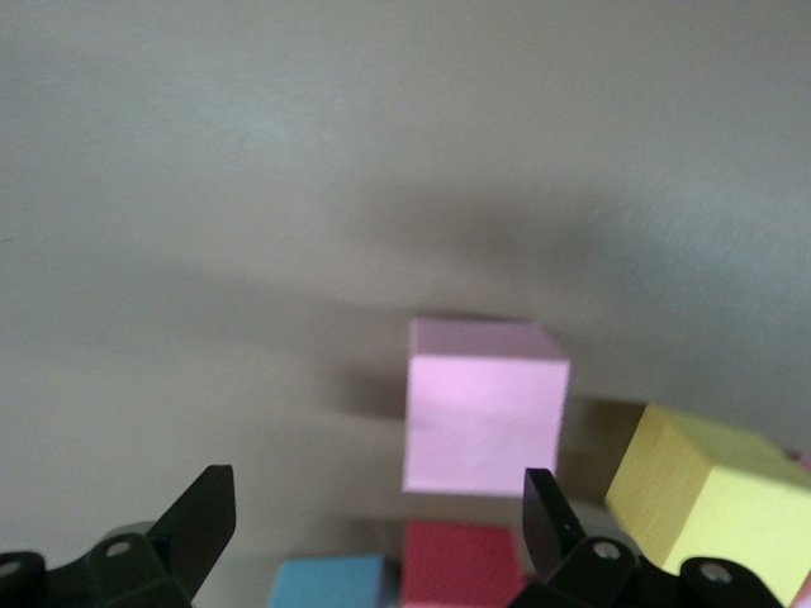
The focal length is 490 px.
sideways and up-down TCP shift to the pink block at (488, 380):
right by 4.1 centimeters / up by 3.2 centimeters
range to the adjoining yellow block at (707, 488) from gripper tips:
14.2 centimeters
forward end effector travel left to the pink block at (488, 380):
3.1 centimeters
